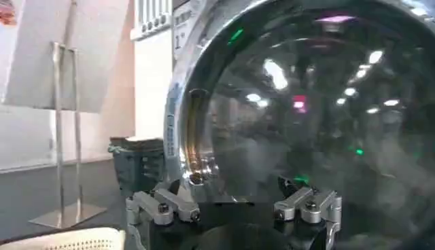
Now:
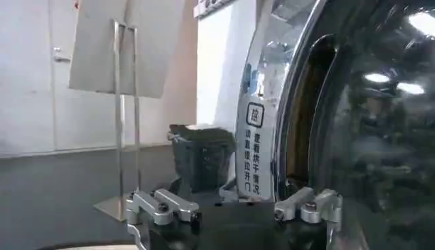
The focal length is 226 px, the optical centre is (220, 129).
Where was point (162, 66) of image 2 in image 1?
[101, 84]
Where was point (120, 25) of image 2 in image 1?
[60, 47]
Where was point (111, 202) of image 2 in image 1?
[50, 215]
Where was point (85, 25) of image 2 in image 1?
[23, 46]
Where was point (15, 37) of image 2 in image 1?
out of view
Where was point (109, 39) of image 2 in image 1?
[48, 59]
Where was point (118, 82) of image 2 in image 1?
[58, 99]
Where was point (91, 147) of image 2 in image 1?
[14, 168]
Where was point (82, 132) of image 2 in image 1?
[2, 152]
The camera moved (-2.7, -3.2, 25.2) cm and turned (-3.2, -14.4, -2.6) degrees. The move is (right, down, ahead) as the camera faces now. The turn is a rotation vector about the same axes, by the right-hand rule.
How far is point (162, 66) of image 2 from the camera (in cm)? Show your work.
Match in image 1: (101, 84)
Lens distortion: small
Without the rotation = (101, 84) rotated by (3.2, 14.4, 2.6) degrees = (167, 72)
Shift in y = 72 - 66 = 6 px, too small to triangulate
Depth ≈ 136.9 cm
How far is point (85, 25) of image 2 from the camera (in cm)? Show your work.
Match in image 1: (23, 46)
Lens distortion: small
Without the rotation = (23, 46) rotated by (3.2, 14.4, 2.6) degrees = (107, 39)
Shift in x = 107 - 85 = 22 px
Pixels from centre = 107 - 220 = -113 px
Depth = (focal length · move right - pixels from centre · move ahead) / shift = (226 · (-2.7) - (-113) · 25.2) / 22 = (-610.2 - (-2847.6)) / 22 = 2237.4 / 22 = 101.7 cm
